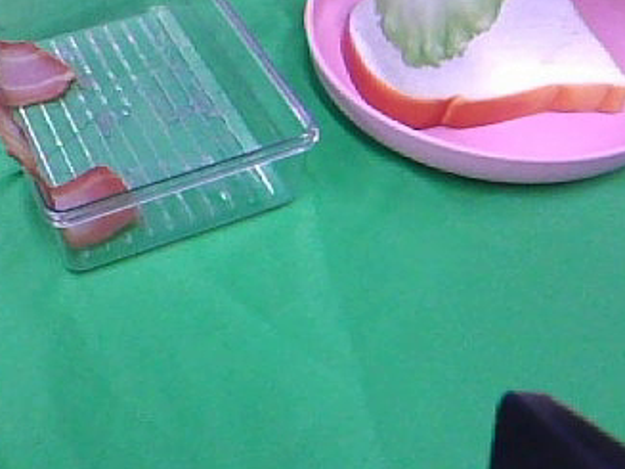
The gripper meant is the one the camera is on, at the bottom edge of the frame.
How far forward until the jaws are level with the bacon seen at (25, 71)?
425 millimetres.

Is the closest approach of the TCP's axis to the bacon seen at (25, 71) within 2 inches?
Nope.

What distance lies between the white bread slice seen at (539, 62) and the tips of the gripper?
434 millimetres.

